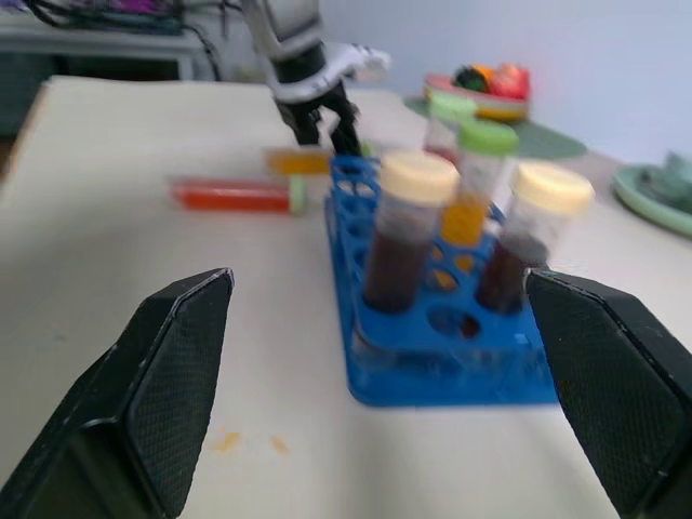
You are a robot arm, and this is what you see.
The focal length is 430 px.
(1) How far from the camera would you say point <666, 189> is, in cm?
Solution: It's about 47.9 centimetres away.
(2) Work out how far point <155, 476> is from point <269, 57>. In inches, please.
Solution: They're about 14.5 inches apart.
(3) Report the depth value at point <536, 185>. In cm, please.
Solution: 18.9 centimetres or so.
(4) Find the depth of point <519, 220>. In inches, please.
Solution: 7.9 inches, roughly.
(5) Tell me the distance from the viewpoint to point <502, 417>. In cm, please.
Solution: Somewhere near 22.4 centimetres.
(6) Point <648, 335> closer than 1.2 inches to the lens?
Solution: no
